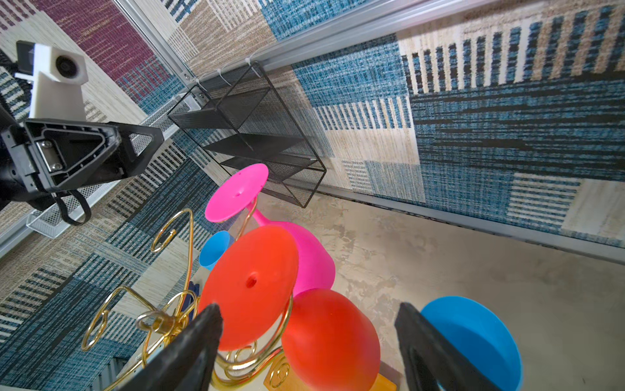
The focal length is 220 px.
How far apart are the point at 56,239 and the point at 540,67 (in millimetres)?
980

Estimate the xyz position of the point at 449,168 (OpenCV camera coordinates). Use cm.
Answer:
(26.2, -4.3, 41.1)

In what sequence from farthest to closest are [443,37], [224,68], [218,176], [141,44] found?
1. [218,176]
2. [141,44]
3. [224,68]
4. [443,37]

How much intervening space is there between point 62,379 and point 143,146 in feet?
2.55

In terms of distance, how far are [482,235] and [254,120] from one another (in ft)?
2.07

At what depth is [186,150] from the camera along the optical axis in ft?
2.40

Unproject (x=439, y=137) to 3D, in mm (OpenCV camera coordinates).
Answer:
(223, -89, 376)

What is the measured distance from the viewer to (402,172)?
48.6 centimetres

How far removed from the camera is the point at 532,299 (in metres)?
0.33

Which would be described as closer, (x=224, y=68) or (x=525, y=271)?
(x=525, y=271)

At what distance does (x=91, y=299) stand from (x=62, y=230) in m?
0.26

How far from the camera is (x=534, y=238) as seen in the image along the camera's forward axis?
0.38 m

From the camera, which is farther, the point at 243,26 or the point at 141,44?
the point at 141,44

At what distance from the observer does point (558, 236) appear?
367 mm

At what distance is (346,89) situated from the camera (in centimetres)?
41.1

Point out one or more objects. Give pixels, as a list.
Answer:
- red wine glass (257, 270)

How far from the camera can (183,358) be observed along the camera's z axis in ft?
0.22

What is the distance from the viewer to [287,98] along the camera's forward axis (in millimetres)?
522
